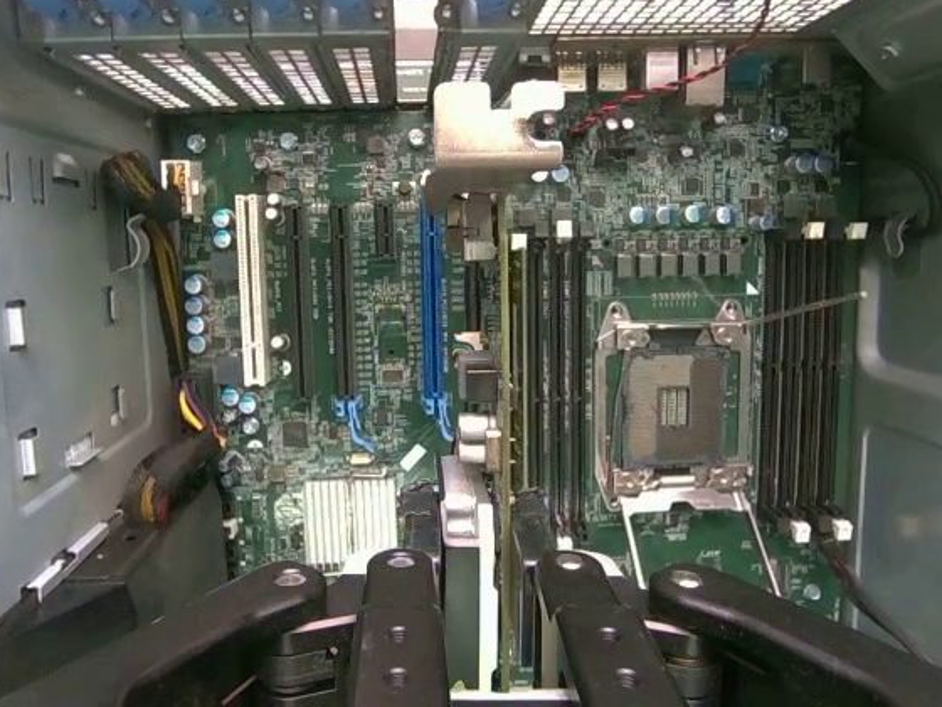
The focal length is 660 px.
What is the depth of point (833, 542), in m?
0.315
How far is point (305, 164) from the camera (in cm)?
30.2
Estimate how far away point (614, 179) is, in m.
0.308
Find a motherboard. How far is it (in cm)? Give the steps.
Position in the image: (350, 327)
Opposite edges: (188, 311), (851, 339)
Span in the image = √((851 − 188)² + (339 − 311)²) = 664 px
Physical span ≈ 31.7 cm
Distance = focal length × physical span ÷ span in the image = 660 × 31.7 ÷ 664 = 31.5 cm
